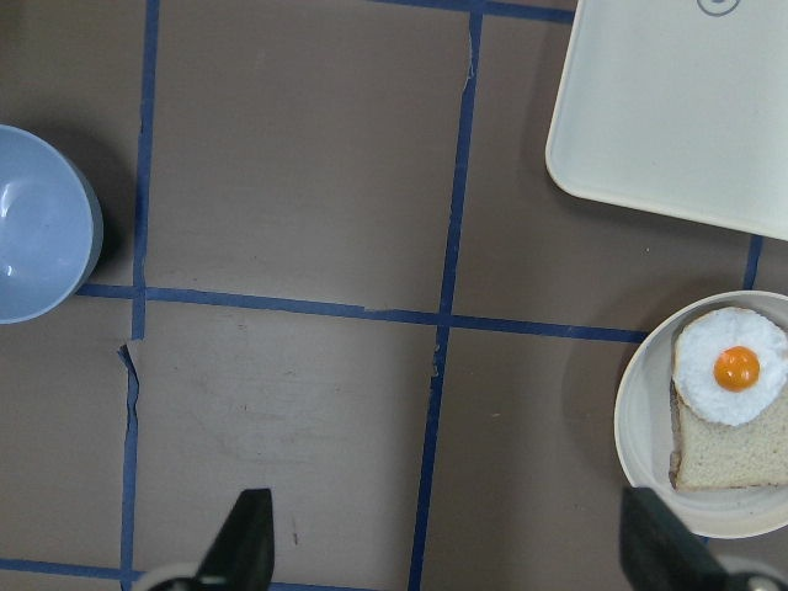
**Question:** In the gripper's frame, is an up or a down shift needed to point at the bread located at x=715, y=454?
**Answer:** down

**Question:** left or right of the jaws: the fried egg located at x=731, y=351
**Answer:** right

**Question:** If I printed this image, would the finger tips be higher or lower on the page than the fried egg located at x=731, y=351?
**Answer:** lower

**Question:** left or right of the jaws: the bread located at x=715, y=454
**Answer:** right

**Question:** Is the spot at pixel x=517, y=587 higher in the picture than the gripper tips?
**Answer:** no

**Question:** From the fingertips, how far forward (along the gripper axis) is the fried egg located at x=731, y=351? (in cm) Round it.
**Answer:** 27

